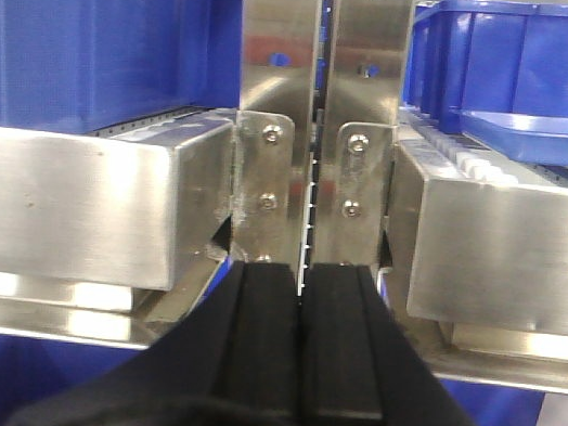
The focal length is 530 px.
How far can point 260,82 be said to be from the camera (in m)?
0.331

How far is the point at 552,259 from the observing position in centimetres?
23.5

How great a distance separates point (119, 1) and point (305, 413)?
0.407 meters

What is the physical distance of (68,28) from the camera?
0.349 meters

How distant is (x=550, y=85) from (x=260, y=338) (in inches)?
28.10

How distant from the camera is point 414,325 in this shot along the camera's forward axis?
303mm

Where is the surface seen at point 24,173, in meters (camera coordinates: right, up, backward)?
(-0.113, 0.017, -0.236)

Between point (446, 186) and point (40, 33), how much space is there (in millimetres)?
255

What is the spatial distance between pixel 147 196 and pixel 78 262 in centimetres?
4.6

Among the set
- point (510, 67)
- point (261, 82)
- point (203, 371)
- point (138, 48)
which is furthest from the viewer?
point (510, 67)

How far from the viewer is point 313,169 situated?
1.159ft

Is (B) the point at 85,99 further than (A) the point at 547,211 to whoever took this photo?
Yes

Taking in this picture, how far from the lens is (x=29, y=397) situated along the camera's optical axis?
0.890m

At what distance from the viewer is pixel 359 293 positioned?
0.102 meters

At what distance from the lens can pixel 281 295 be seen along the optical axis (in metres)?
0.102

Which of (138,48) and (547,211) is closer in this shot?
(547,211)

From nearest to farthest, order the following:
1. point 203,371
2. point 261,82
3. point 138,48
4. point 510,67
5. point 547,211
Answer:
point 203,371 → point 547,211 → point 261,82 → point 138,48 → point 510,67

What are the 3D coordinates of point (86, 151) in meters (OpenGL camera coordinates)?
(-0.084, 0.026, -0.228)

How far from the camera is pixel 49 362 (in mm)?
883

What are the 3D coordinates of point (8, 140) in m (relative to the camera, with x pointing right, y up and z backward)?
(-0.118, 0.031, -0.230)

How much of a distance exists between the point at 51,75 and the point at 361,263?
234 millimetres

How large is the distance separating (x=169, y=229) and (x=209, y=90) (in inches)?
21.58

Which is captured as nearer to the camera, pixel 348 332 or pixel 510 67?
pixel 348 332
